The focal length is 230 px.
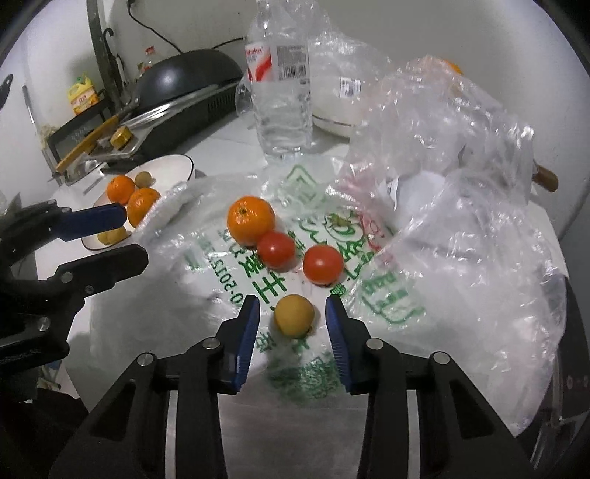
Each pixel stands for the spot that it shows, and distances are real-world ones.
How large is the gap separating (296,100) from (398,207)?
0.159 metres

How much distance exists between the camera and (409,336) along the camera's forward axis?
122 mm

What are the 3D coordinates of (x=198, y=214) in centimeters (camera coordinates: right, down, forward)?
(-8.2, -2.3, 18.9)

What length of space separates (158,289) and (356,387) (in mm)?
171

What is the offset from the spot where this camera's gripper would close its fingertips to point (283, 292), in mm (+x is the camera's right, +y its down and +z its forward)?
(-7, 0, 30)

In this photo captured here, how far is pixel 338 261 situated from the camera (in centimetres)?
14.8

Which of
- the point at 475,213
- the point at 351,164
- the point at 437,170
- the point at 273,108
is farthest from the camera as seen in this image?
the point at 273,108

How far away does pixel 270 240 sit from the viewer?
0.162 m

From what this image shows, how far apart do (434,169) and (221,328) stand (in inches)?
6.67

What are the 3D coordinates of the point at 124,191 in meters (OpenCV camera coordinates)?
(-0.227, -0.067, 0.242)

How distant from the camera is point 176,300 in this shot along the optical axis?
0.527ft

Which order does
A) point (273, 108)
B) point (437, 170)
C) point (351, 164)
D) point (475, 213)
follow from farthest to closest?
point (273, 108), point (351, 164), point (437, 170), point (475, 213)

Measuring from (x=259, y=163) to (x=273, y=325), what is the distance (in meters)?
0.214

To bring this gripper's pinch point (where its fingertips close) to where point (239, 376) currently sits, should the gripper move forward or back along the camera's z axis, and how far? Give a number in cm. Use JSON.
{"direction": "back", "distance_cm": 6.1}

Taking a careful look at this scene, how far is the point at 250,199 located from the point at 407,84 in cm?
15.8

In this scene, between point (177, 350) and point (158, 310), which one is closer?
point (177, 350)

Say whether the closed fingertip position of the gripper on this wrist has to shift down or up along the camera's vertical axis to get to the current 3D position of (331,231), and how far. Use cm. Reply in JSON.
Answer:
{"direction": "up", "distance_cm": 4.4}

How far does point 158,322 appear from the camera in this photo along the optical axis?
14.7 cm

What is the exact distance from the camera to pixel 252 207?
17.2 cm

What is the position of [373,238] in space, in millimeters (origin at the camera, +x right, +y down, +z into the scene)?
(63, -2, 166)

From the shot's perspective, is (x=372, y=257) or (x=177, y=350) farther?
(x=372, y=257)

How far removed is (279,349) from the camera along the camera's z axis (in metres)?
0.132

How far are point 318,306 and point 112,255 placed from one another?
0.424 ft

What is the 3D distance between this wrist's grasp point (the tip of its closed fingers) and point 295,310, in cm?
0.5

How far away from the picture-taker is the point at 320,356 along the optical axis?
125mm

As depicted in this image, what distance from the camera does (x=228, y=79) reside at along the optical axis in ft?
1.310

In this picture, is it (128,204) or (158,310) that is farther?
(128,204)
